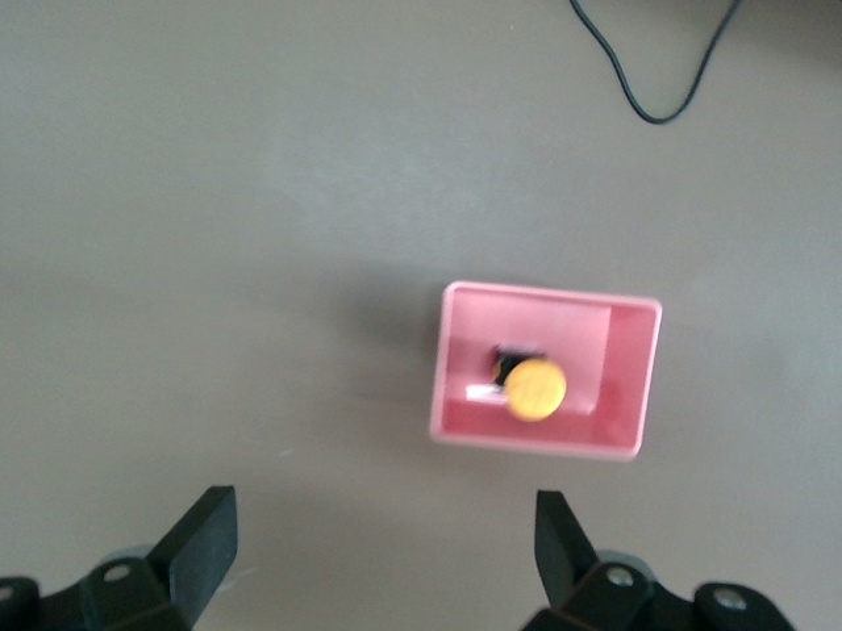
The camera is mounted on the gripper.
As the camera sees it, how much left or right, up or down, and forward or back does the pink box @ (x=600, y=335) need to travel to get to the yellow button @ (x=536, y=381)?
Left by 68mm, down by 27mm and back by 74mm.
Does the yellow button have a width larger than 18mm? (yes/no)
Yes.
